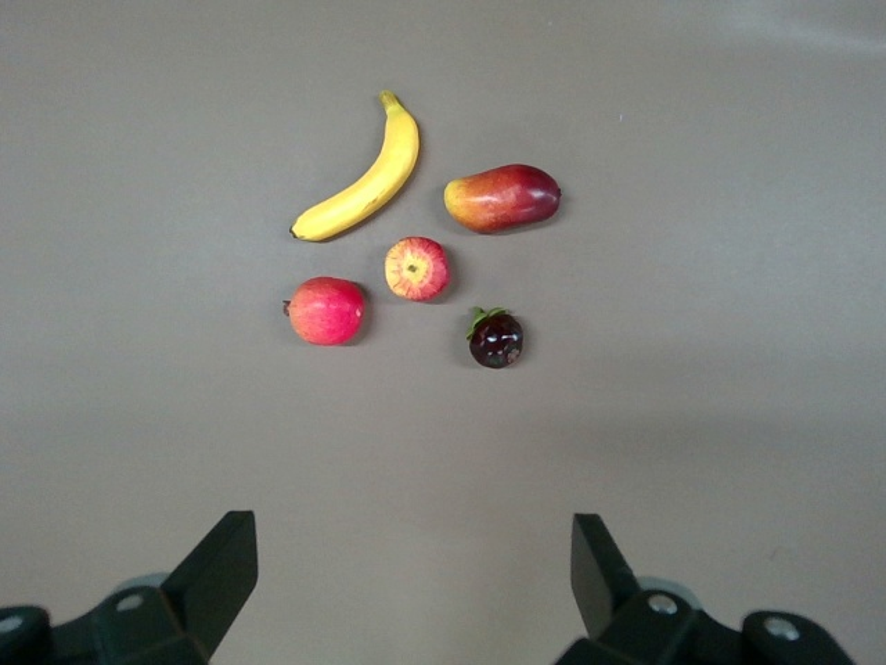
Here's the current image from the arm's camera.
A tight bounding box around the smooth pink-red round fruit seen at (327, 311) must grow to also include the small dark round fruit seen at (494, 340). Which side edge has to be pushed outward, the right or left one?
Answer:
Right.
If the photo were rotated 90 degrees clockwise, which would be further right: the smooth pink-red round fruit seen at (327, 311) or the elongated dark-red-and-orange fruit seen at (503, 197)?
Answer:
The elongated dark-red-and-orange fruit.
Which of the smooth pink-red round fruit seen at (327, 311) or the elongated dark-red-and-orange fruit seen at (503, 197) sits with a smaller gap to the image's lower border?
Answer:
The smooth pink-red round fruit.
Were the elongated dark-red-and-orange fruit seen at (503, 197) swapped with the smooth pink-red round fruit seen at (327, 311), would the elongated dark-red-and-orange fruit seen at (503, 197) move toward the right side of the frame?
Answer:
No.
